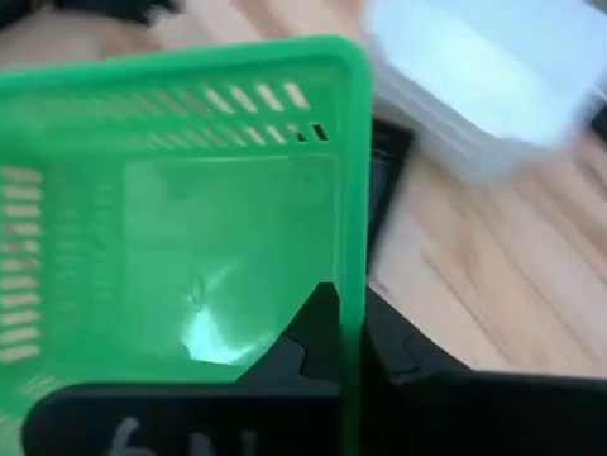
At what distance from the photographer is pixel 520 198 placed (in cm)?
46.0

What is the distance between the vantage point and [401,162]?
1.335ft

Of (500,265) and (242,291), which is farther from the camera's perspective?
(500,265)

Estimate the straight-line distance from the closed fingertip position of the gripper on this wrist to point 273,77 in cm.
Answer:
6.3

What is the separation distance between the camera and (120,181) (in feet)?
0.644

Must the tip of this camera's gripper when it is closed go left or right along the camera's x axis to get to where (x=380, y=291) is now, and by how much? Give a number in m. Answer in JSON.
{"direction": "right", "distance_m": 0.071}

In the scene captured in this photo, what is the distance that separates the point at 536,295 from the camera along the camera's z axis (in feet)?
1.441

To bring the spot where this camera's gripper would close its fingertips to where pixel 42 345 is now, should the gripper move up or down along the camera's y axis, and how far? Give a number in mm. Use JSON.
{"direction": "down", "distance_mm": 39}

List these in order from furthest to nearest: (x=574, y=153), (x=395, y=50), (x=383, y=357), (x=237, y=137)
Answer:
(x=574, y=153)
(x=395, y=50)
(x=237, y=137)
(x=383, y=357)

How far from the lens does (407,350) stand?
0.224 ft

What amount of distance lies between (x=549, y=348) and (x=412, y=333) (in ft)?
1.431

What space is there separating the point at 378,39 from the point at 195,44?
0.768ft

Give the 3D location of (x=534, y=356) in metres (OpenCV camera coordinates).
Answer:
(0.237, 0.132, 0.424)

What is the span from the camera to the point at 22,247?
0.635 feet

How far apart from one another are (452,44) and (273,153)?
28.0 cm

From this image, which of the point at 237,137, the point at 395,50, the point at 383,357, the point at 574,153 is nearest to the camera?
the point at 383,357

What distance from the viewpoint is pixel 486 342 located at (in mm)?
424

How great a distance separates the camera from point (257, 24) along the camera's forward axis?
0.494 metres

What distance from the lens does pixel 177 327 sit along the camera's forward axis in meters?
0.188

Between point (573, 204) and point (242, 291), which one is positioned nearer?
point (242, 291)

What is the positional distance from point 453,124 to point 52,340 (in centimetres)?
33.3

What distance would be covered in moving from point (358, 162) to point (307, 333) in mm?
39

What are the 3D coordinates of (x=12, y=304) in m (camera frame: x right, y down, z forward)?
(-0.138, 0.036, 0.189)

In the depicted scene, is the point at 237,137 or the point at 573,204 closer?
the point at 237,137

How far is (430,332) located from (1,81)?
398 mm

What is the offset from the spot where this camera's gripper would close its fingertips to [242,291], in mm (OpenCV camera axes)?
(-35, 9, 72)

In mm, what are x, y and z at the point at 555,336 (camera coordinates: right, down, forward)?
(263, 113, 430)
